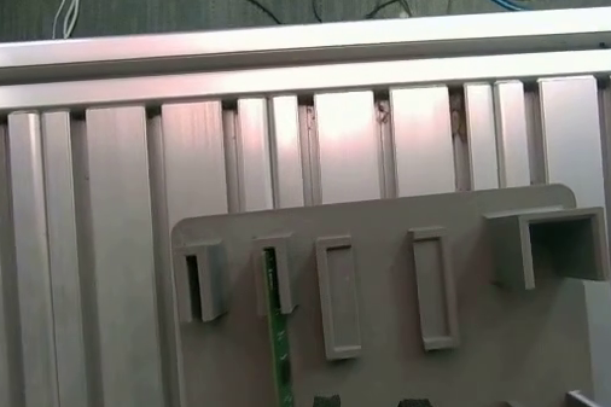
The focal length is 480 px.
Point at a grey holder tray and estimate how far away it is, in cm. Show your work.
Pixel: (440, 298)
Opposite edges: (184, 377), (587, 338)
Size in the image = √((587 − 184)² + (377 − 338)²) = 405 px
Real size ≈ 20.6 cm
Depth = focal length × real size / size in the image = 480 × 20.6 / 405 = 24.4 cm
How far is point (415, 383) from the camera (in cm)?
24.0
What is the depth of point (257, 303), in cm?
23.7
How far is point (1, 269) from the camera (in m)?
0.245
